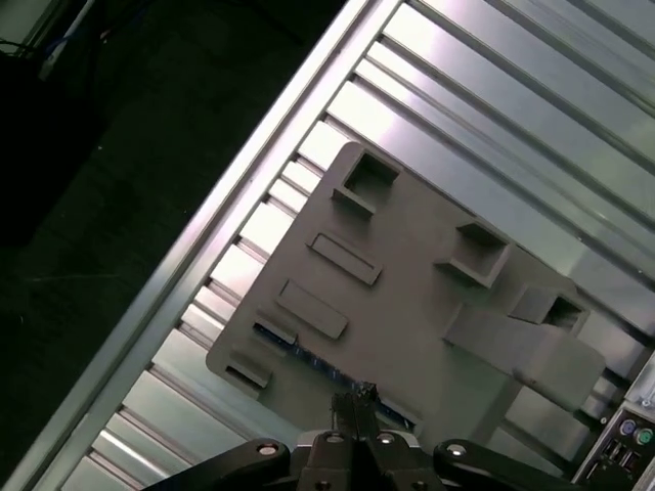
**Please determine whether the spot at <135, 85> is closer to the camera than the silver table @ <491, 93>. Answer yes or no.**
No.

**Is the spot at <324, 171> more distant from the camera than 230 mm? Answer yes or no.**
Yes.

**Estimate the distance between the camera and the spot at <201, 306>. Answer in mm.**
It's 314 mm away.

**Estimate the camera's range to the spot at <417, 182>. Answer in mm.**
Around 313 mm.

